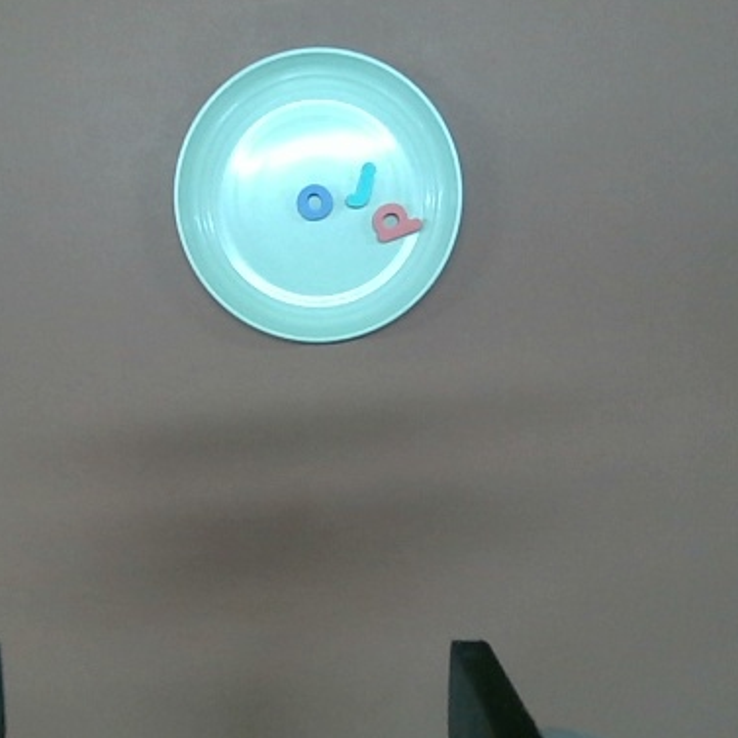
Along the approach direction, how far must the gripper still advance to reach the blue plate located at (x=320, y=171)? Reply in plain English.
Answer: Along the tool axis, the blue plate sits beyond the tool tip by 0.388 metres.
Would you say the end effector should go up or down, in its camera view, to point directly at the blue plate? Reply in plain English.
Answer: To point straight at the blue plate, the robot's hand shifts in its camera picture up.
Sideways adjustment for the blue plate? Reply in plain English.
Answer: The left/right displacement of the blue plate relative to the tool tip is 0.041 metres to the right.
